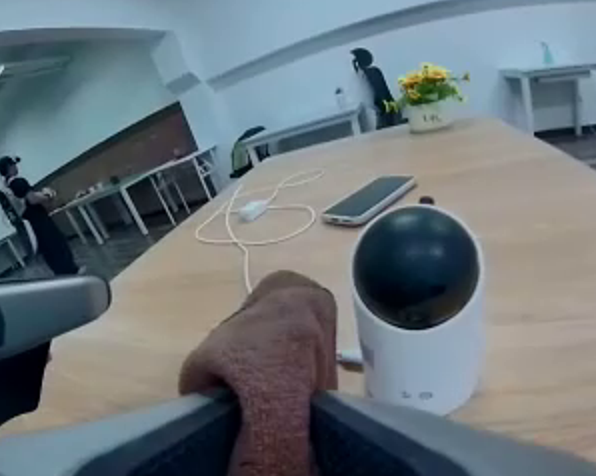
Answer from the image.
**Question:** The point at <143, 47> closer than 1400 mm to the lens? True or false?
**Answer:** false

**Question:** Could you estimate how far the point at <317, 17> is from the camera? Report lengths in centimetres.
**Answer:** about 253.1 cm

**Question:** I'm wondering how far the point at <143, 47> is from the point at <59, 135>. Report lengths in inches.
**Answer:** about 90.3 in

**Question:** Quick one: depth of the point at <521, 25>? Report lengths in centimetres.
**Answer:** about 208.8 cm

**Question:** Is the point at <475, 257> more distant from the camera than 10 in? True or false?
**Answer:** false

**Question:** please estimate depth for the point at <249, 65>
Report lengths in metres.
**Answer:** about 2.964 m

